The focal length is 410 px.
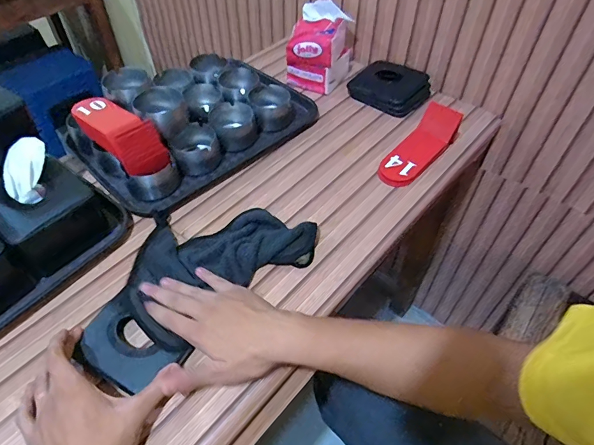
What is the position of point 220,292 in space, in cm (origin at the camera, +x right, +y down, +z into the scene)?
(-9.2, 8.5, 48.2)

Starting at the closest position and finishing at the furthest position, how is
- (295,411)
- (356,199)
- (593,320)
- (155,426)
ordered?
1. (593,320)
2. (155,426)
3. (356,199)
4. (295,411)

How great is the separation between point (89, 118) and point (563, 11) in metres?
0.738

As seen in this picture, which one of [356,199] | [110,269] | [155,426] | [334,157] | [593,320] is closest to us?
[593,320]

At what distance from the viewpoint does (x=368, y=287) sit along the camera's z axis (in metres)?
1.324

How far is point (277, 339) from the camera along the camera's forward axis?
419 millimetres

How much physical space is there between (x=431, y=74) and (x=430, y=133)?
17.7cm

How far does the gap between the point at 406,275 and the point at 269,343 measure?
0.910 meters

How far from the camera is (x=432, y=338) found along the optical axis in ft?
1.346

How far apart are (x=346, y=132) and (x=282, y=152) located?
4.89 inches

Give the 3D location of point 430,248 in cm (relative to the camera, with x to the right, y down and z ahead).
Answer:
(37.4, 7.3, 115.9)

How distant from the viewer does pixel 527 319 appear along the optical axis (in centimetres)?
80.7

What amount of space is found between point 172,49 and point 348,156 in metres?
0.989

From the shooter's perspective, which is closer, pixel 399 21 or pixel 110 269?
pixel 110 269

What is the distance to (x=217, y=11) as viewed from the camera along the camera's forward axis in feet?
3.782

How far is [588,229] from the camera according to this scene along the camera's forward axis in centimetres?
80.7

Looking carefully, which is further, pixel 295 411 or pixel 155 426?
pixel 295 411

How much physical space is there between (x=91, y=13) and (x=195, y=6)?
607 mm

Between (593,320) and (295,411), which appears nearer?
(593,320)

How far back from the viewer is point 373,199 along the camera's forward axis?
2.108ft

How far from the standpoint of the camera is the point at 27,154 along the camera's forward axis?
1.636ft

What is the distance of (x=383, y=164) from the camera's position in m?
0.682

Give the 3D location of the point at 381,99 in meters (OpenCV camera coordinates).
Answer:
(0.163, -0.239, 0.797)
